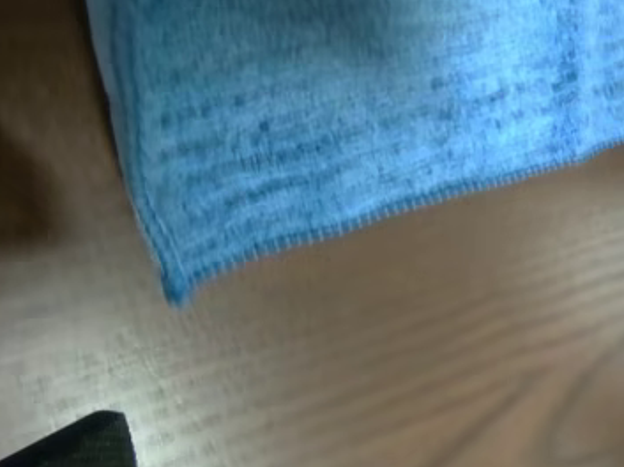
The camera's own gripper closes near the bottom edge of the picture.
<question>What would it take, sideways and vertically, for the arm to point at the cloth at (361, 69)?</question>
<answer>left by 0.7 centimetres and up by 4.8 centimetres</answer>
<question>the depth at the cloth?</question>
<answer>14.2 centimetres</answer>
